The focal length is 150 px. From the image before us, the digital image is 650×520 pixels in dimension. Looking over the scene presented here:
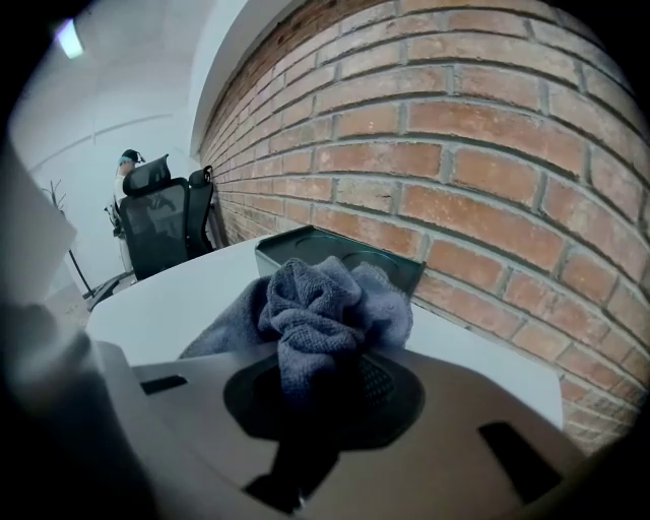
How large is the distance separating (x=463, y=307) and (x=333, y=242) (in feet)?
0.810

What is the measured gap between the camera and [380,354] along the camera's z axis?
0.071 m

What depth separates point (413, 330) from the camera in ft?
0.650

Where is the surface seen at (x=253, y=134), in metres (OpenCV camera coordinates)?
(-0.264, -0.444, 0.418)

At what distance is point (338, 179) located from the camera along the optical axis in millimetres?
266

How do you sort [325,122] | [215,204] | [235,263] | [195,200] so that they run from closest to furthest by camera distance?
[325,122], [235,263], [195,200], [215,204]

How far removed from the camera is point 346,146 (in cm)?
22.9

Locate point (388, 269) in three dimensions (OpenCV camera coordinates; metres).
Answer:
(0.086, 0.013, 0.210)

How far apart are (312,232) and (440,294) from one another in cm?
27.1

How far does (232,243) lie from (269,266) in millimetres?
1159

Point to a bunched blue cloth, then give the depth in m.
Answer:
(327, 299), 0.078 m

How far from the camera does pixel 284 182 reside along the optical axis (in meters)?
0.381

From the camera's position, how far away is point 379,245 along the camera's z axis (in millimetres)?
257

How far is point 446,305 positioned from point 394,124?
0.283 meters

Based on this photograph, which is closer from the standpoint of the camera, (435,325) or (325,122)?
(435,325)

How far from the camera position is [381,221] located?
240 millimetres

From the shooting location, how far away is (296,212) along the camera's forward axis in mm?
391

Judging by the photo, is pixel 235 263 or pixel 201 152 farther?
pixel 201 152
